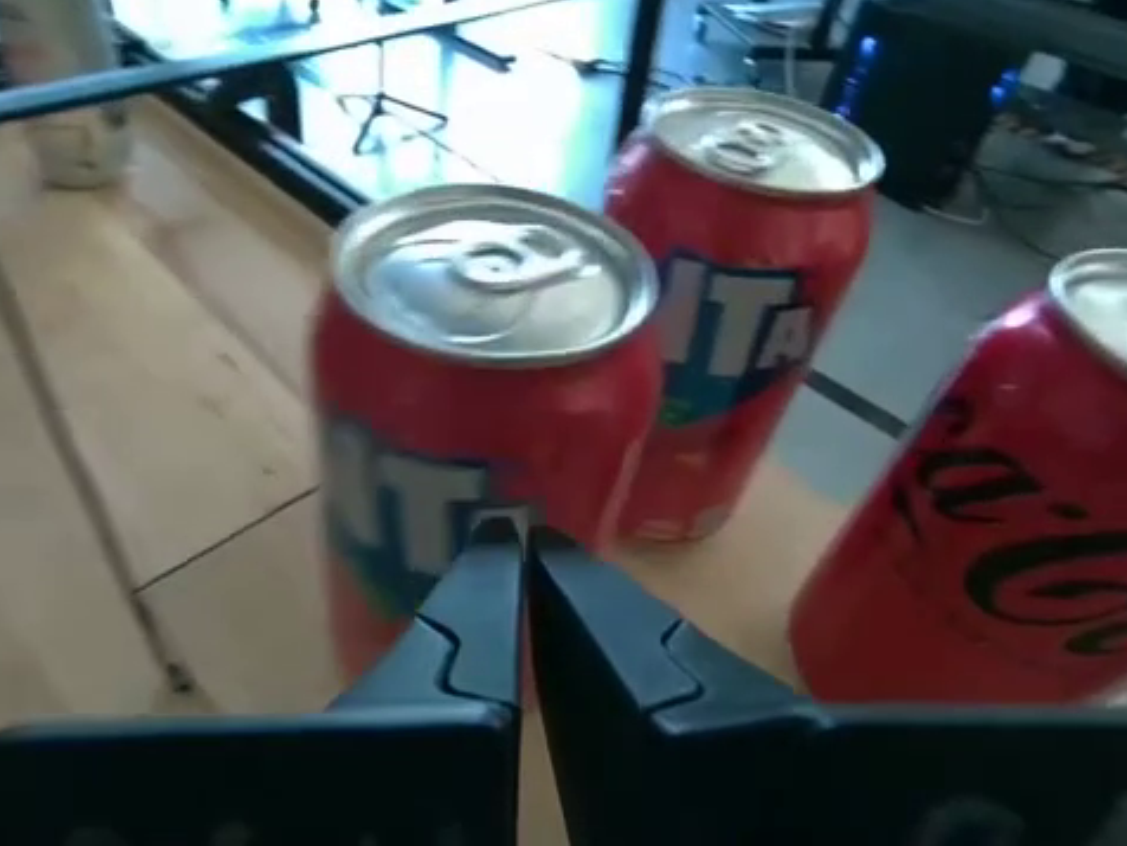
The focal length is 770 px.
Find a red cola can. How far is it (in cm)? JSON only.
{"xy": [486, 340], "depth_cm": 11.8}
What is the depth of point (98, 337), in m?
0.365
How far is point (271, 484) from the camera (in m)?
0.311
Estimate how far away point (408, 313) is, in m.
0.120
